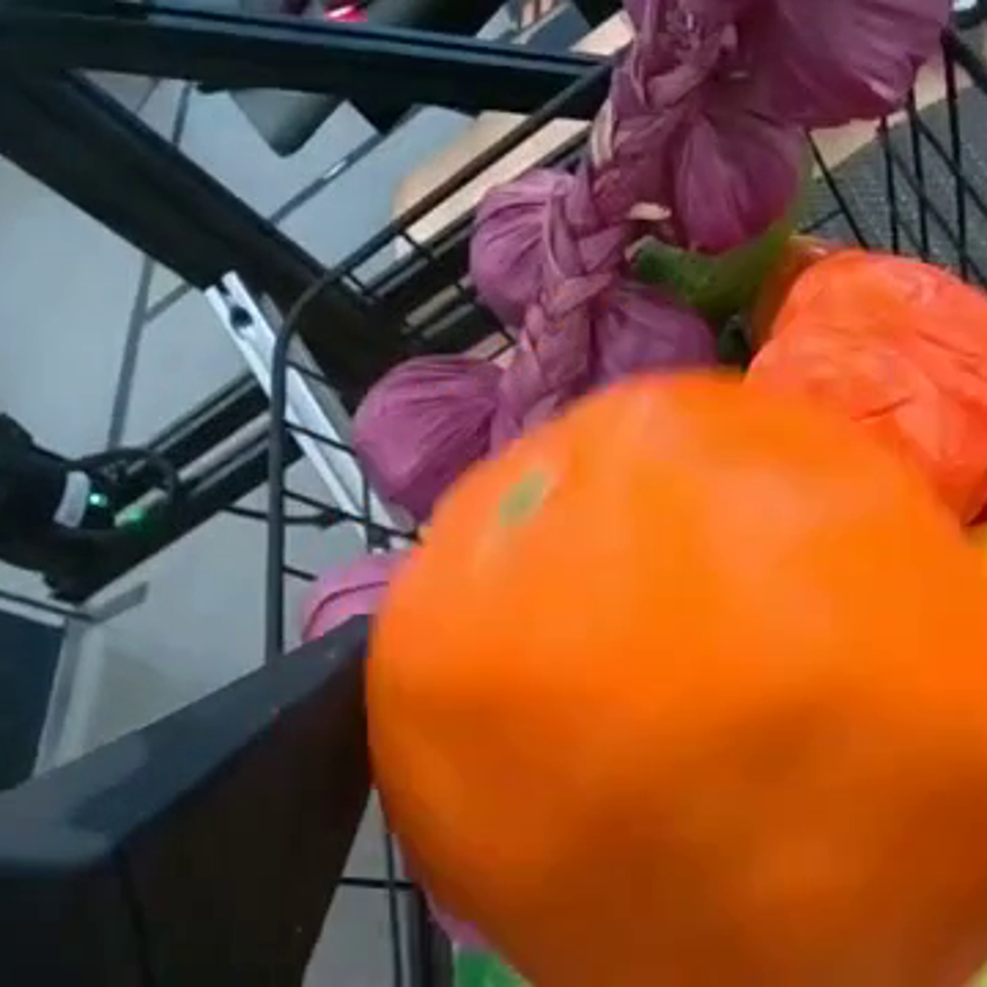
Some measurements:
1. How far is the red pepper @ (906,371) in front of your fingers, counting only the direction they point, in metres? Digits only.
0.068
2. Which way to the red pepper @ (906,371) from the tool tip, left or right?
right
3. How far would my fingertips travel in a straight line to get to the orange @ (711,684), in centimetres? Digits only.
3.4
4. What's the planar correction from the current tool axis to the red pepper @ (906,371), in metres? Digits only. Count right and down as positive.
0.042, -0.020
